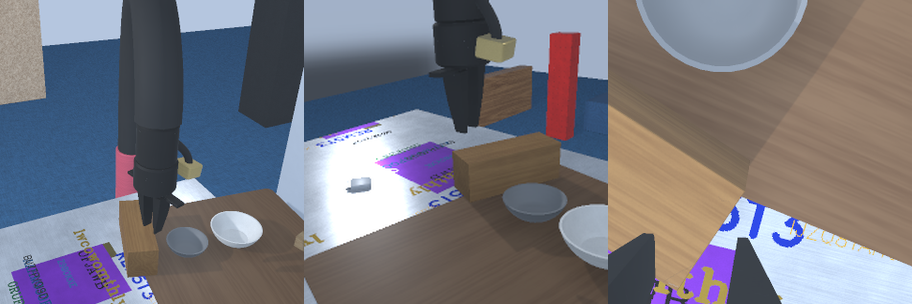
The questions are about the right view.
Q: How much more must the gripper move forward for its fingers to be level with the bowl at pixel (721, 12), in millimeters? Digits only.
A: 108
